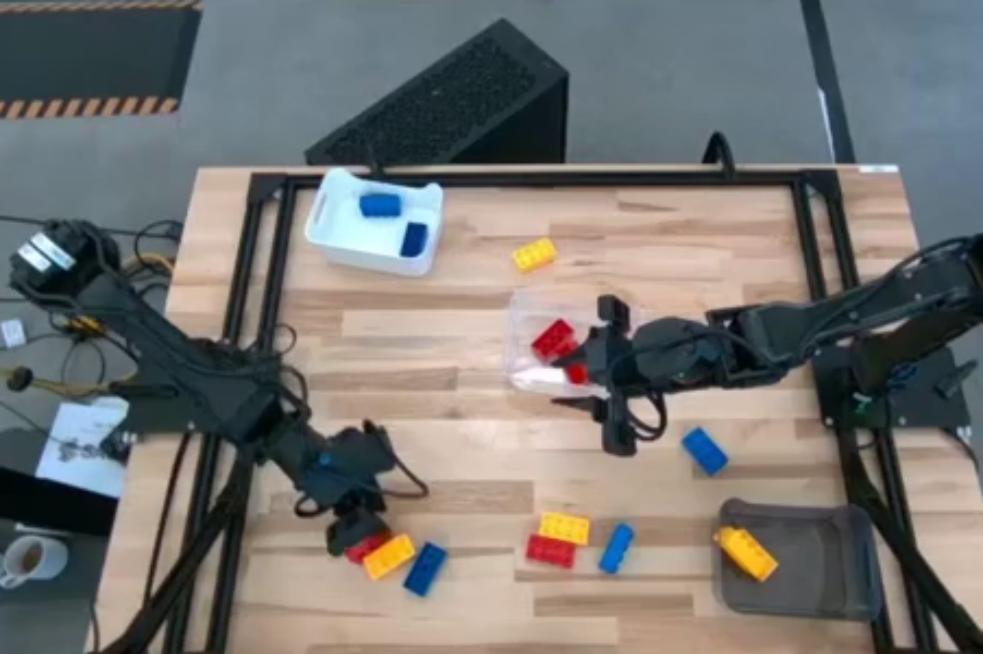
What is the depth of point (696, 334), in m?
0.67
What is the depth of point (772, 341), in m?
0.70
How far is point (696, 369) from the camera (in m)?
0.68
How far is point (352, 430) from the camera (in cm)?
92.5
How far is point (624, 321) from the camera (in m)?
0.81
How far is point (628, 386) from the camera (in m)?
0.72
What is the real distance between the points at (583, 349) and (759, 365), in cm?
21.0
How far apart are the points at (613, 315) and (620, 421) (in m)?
0.12
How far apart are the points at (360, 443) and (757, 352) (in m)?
0.48
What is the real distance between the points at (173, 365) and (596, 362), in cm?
43.8
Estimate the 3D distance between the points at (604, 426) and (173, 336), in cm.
46.3
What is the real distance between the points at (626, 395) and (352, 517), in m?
0.35
